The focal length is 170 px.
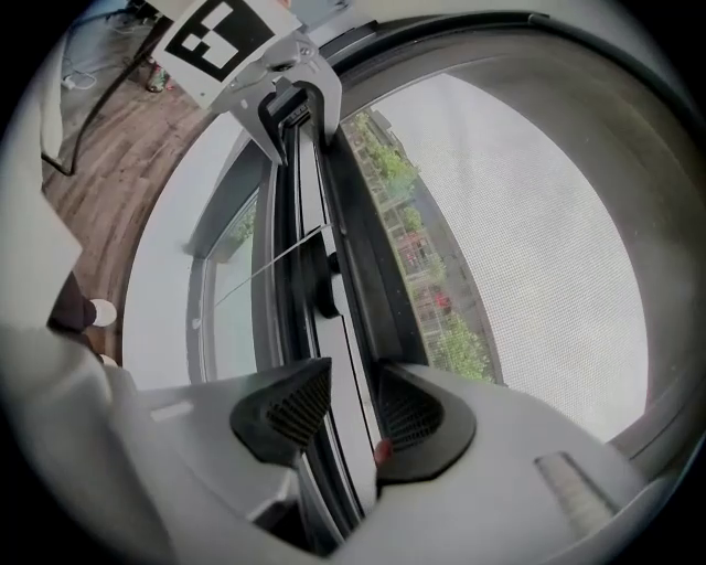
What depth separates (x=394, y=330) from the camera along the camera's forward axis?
0.358 feet

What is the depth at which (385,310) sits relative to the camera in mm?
114

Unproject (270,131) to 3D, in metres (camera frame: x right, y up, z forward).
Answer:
(-0.086, 0.148, 0.126)

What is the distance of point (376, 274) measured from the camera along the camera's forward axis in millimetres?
119

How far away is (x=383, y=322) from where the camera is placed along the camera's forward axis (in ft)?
0.368

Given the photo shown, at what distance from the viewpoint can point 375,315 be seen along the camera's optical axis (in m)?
0.114

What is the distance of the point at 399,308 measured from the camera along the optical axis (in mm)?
110

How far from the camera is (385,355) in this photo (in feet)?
0.348

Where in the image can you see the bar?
[321, 220]

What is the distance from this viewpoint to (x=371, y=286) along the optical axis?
0.119 metres
